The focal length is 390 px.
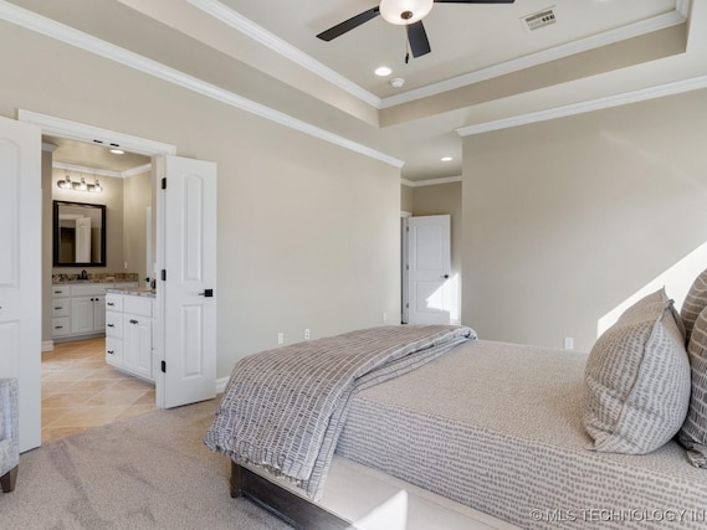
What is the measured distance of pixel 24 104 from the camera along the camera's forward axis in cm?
249

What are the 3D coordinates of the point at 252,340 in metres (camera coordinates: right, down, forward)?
(-0.99, 0.75, 3.86)

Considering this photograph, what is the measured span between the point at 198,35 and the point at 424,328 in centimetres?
253

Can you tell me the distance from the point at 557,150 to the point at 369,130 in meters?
2.00

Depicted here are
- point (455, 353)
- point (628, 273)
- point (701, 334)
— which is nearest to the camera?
point (701, 334)

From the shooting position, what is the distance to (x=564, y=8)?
9.06 feet

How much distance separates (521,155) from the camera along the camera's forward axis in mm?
4152

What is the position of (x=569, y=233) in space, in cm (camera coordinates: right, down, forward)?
(216, -31, 388)

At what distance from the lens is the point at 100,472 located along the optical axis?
219cm

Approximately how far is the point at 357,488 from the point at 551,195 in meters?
3.60

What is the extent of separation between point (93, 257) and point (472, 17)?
21.3 feet

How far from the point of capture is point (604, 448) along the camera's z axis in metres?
1.04

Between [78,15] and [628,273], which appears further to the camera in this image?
[628,273]

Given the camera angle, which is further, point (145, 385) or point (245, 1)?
point (145, 385)

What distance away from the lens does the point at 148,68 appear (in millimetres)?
3044

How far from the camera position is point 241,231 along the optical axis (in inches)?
148

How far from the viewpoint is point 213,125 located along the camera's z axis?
3521mm

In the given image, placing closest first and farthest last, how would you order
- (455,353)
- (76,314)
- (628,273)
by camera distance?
(455,353), (628,273), (76,314)

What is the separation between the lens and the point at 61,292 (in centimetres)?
561

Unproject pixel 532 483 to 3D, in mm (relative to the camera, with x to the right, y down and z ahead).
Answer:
(507, 619, 1101)

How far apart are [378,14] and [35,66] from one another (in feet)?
7.26

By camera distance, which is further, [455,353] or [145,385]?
[145,385]

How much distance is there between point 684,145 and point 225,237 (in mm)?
4128
